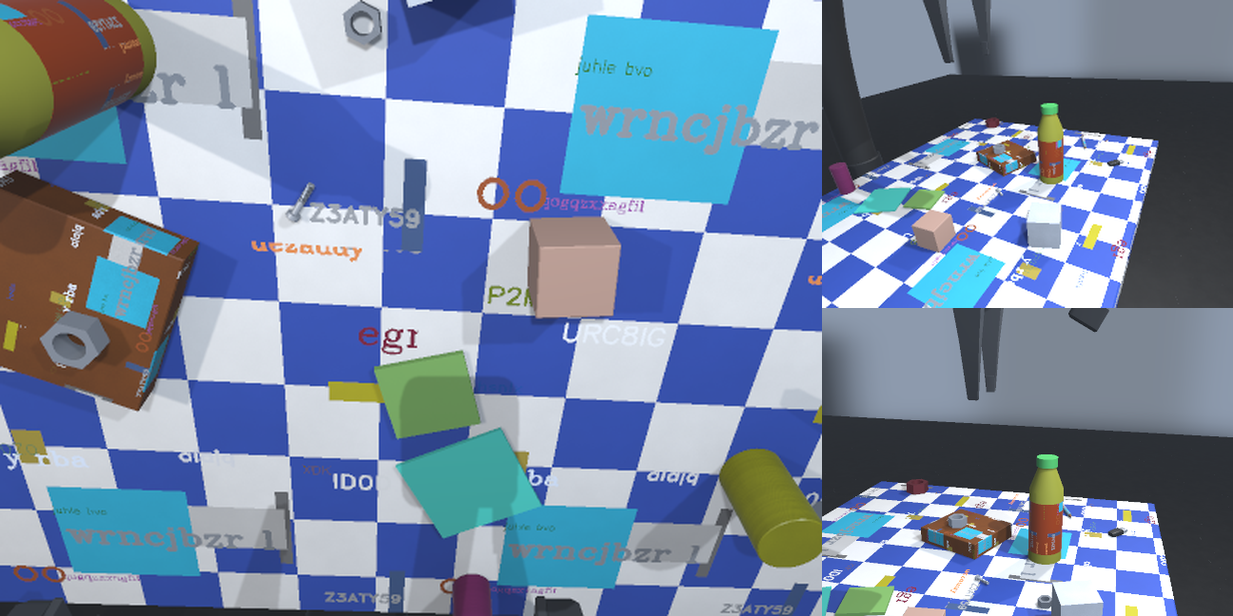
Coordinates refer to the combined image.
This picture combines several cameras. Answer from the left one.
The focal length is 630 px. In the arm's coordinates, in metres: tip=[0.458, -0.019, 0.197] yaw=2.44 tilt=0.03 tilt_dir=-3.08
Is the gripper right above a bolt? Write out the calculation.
Bolt: at (300, 203)
Spot straight below the gripper: (397, 170)
Gap right in the picture ≈ -0.052 m
Gap up in the picture ≈ -0.015 m
Picture right, in the arm's axes = (cos(yaw), sin(yaw)) = (cos(2.44), sin(2.44)) = (-0.764, 0.645)
Picture up, in the arm's axes = (-sin(yaw), cos(yaw)) = (-0.645, -0.764)
Move = gap right * picture right + gap up * picture up = -0.052 * (-0.764, 0.645) + (-0.015) * (-0.645, -0.764) = (0.049, -0.022) m
New position = tip + move = (0.458, -0.019) + (0.049, -0.022) = (0.507, -0.041) m
Length of the move = sqrt(0.049^2 + (-0.022)^2) = 0.054 m
Lined up (within 0.02 m)? 0.054 >= 0.02, so no
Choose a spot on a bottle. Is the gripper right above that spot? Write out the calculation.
Bottle: at (50, 64)
Spot straight below the gripper: (397, 170)
Gap right in the picture ≈ -0.111 m
Gap up in the picture ≈ 0.067 m
Picture right, in the arm's axes = (cos(yaw), sin(yaw)) = (cos(2.44), sin(2.44)) = (-0.764, 0.645)
Picture up, in the arm's axes = (-sin(yaw), cos(yaw)) = (-0.645, -0.764)
Move = gap right * picture right + gap up * picture up = -0.111 * (-0.764, 0.645) + 0.067 * (-0.645, -0.764) = (0.042, -0.123) m
New position = tip + move = (0.458, -0.019) + (0.042, -0.123) = (0.500, -0.142) m
Length of the move = sqrt(0.042^2 + (-0.123)^2) = 0.130 m
Lined up (within 0.02 m)? 0.130 >= 0.02, so no
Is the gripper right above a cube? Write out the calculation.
Cube: at (572, 267)
Spot straight below the gripper: (397, 170)
Gap right in the picture ≈ 0.088 m
Gap up in the picture ≈ -0.038 m
Picture right, in the arm's axes = (cos(yaw), sin(yaw)) = (cos(2.44), sin(2.44)) = (-0.764, 0.645)
Picture up, in the arm's axes = (-sin(yaw), cos(yaw)) = (-0.645, -0.764)
Move = gap right * picture right + gap up * picture up = 0.088 * (-0.764, 0.645) + (-0.038) * (-0.645, -0.764) = (-0.043, 0.086) m
New position = tip + move = (0.458, -0.019) + (-0.043, 0.086) = (0.415, 0.067) m
Length of the move = sqrt((-0.043)^2 + 0.086^2) = 0.096 m
Lined up (within 0.02 m)? 0.096 >= 0.02, so no
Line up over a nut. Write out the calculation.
Nut: at (353, 31)
Spot straight below the gripper: (397, 170)
Gap right in the picture ≈ -0.016 m
Gap up in the picture ≈ 0.069 m
Picture right, in the arm's axes = (cos(yaw), sin(yaw)) = (cos(2.44), sin(2.44)) = (-0.764, 0.645)
Picture up, in the arm's axes = (-sin(yaw), cos(yaw)) = (-0.645, -0.764)
Move = gap right * picture right + gap up * picture up = -0.016 * (-0.764, 0.645) + 0.069 * (-0.645, -0.764) = (-0.032, -0.063) m
New position = tip + move = (0.458, -0.019) + (-0.032, -0.063) = (0.426, -0.082) m
Length of the move = sqrt((-0.032)^2 + (-0.063)^2) = 0.071 m
Already lined up (within 0.02 m)? 0.071 >= 0.02, so no
